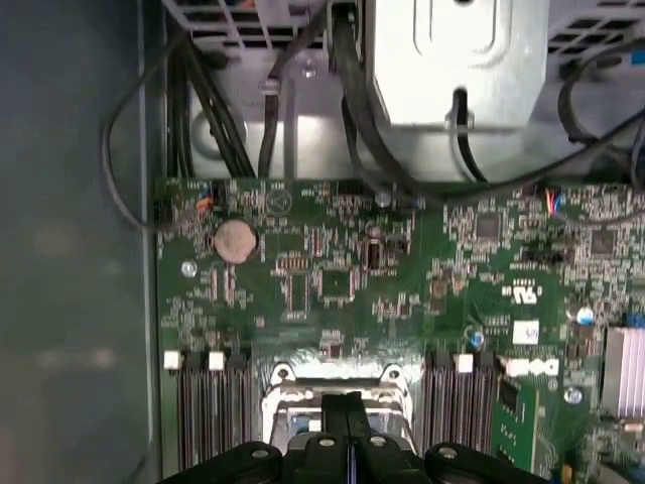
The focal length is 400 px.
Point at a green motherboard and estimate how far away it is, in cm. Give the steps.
Position in the image: (278, 271)
Opposite edges: (160, 327), (604, 334)
Size in pixels = √((604 - 160)² + (334 - 327)²) = 444 px
Physical size ≈ 22.4 cm
Depth = focal length × physical size / size in pixels = 400 × 22.4 / 444 = 20.2 cm
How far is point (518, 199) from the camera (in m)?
0.194
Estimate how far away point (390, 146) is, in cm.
20.5
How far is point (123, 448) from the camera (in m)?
0.170
